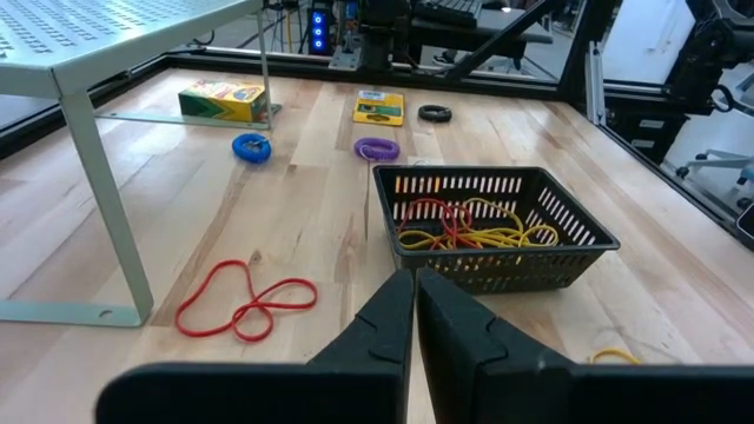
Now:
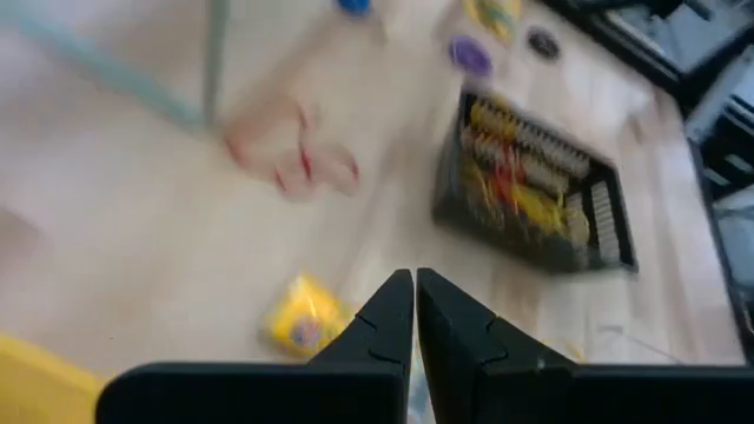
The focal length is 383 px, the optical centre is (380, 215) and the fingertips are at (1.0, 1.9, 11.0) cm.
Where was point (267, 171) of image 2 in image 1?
[221, 329]
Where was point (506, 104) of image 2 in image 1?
[423, 167]
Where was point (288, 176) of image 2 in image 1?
[244, 324]
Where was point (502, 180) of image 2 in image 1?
[455, 231]
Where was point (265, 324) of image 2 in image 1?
out of view
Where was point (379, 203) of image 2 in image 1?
[348, 305]
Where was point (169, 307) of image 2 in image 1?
out of view
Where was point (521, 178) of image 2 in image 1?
[472, 222]
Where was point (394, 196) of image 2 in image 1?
[360, 291]
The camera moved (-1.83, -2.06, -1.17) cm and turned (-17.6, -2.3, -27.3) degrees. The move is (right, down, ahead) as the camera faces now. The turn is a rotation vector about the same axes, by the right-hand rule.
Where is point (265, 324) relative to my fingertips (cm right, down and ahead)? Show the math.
In image 1: out of view, so can't triangulate
Depth by eye: about 20.3 cm
Right of the camera = (x - centre x) * depth / focal length = (265 - 380) * 20.3 / 383 = -6.1 cm
Down from the camera = (y - centre y) * depth / focal length = (324 - 215) * 20.3 / 383 = 5.8 cm
Offset = (right, down, depth) - fingertips = (-6.1, 5.8, 20.3) - (1.0, 1.9, 11.0) = (-7.1, 3.9, 9.3) cm
Between the fingers? no
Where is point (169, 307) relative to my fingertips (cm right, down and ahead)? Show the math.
In image 1: out of view, so can't triangulate
Depth by eye: about 18.8 cm
Right of the camera: about -10.5 cm
Down from the camera: about 4.6 cm
Offset = (right, down, depth) - fingertips = (-10.5, 4.6, 18.8) - (1.0, 1.9, 11.0) = (-11.5, 2.7, 7.8) cm
Between the fingers? no
